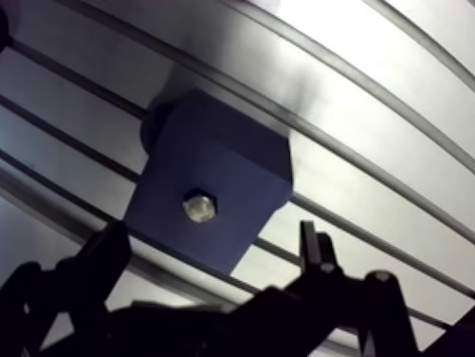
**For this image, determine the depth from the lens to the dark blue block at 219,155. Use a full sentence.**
The dark blue block at 219,155 sits 0.183m from the camera.

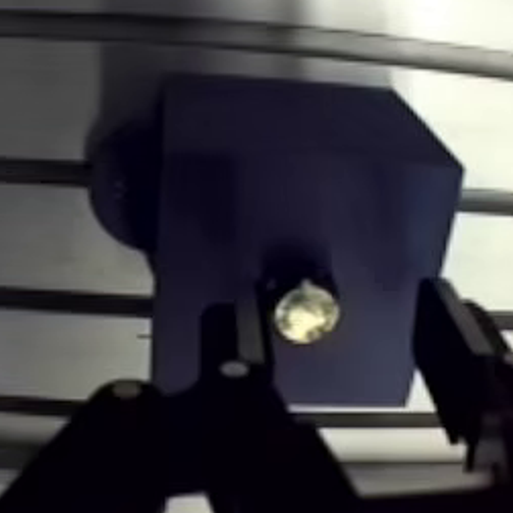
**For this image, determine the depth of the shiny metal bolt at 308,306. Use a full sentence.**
The shiny metal bolt at 308,306 sits 0.187m from the camera.

